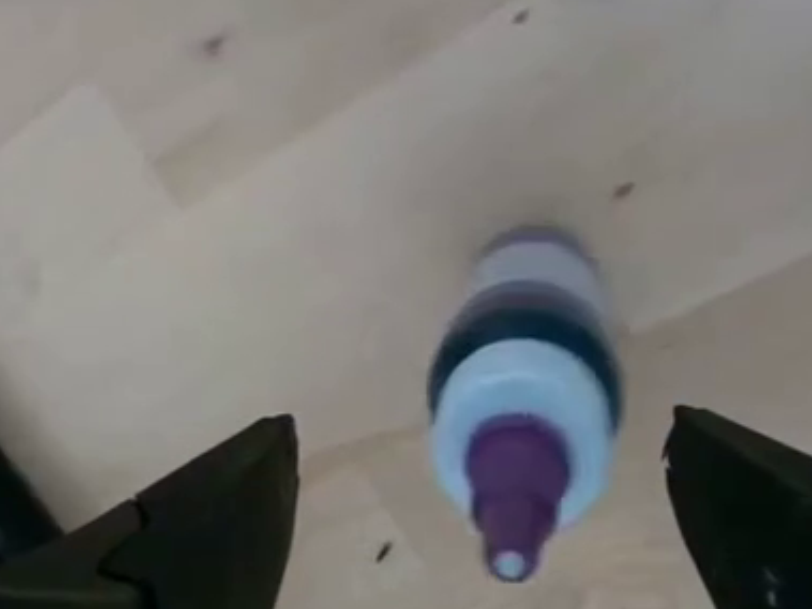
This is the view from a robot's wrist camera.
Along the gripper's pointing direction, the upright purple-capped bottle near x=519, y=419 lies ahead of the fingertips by 0.6 cm.
